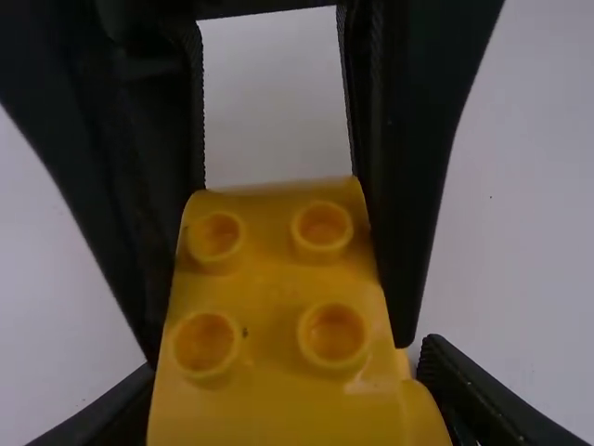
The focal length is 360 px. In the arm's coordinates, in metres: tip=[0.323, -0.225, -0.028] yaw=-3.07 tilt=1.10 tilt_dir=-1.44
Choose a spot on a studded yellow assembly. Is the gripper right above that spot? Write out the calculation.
Studded yellow assembly: pixel (279, 289)
Going straight down, the gripper lands at: (306, 358)
Gap right in the picture ≈ 0.002 m
Gap up in the picture ≈ -0.005 m (measured parallel to the ground, though from here the point appears above the landing spot)
Picture right, in the arm's axes = (cos(yaw), sin(yaw)) = (cos(-3.07), sin(-3.07)) = (-0.997, -0.072)
Picture up, in the arm's axes = (-sin(yaw), cos(yaw)) = (0.072, -0.997)
Move = gap right × picture right + gap up × picture up = 0.002 × (-0.997, -0.072) + (-0.005) × (0.072, -0.997) = (-0.002, 0.005) m
Goal = tip + move = (0.323, -0.225) + (-0.002, 0.005) = (0.321, -0.220) m
Length of the move = √((-0.002)² + 0.005²) = 0.005 m
Lined up (within 0.02 m)? 0.005 < 0.02, so yes
